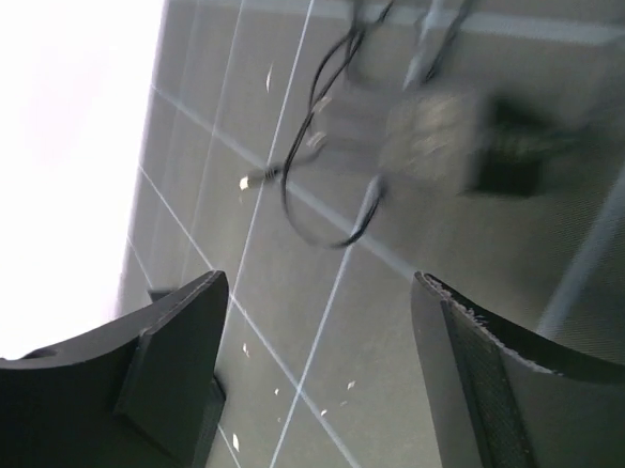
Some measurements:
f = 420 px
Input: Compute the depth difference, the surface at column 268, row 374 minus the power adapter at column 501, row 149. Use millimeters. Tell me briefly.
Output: Looks like 132 mm.
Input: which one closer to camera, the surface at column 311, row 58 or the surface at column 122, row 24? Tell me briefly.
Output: The surface at column 311, row 58, it seems.
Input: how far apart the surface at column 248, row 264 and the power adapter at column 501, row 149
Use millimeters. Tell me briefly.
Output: Somewhere around 209 mm.
